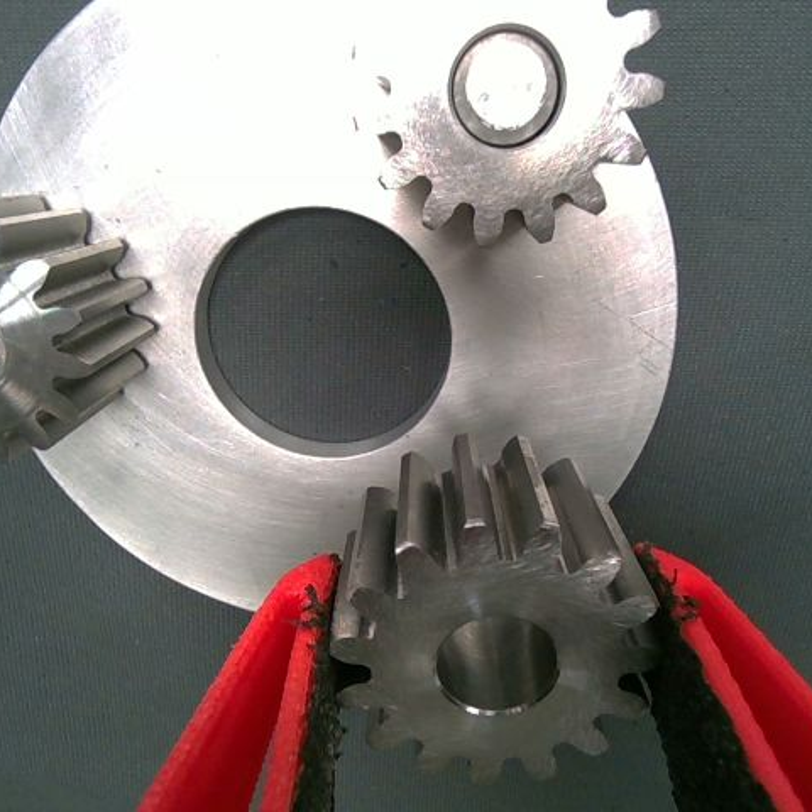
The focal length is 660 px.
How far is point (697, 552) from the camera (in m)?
0.152
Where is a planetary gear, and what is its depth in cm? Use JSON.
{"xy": [504, 105], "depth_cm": 9.0}
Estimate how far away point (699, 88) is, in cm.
11.7
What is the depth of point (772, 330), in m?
0.133
